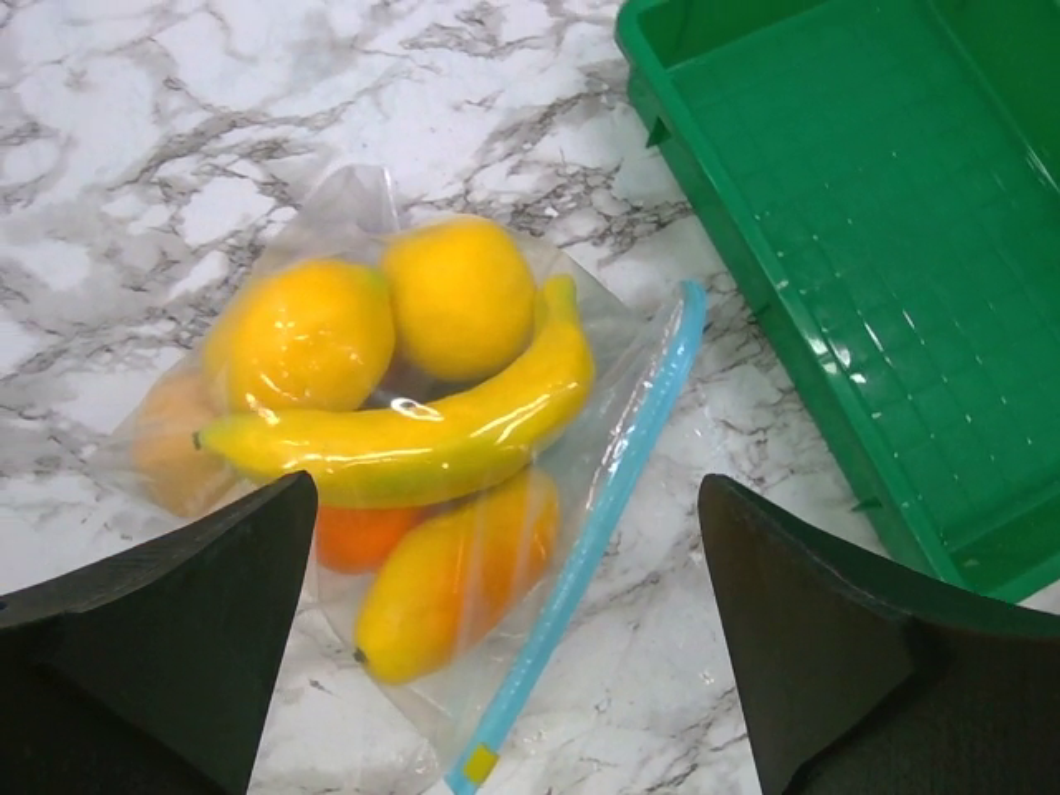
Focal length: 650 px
> real length of the food located at (454, 575)?
a) 255 millimeters b) 115 millimeters c) 171 millimeters d) 380 millimeters
b
> I need the width of the lemon located at (303, 338).
a) 110 millimeters b) 46 millimeters c) 71 millimeters
c
> Work out how far the food located at (454, 575) is from the camera's viewpoint.
a) 271 millimeters b) 517 millimeters c) 986 millimeters
a
> The food located at (454, 575): how wide?
a) 107 millimeters b) 54 millimeters c) 27 millimeters d) 14 millimeters
b
> Judging from the image, how far is the green tray located at (858, 148) from the food located at (454, 575)?
a) 816 millimeters b) 546 millimeters c) 366 millimeters
c
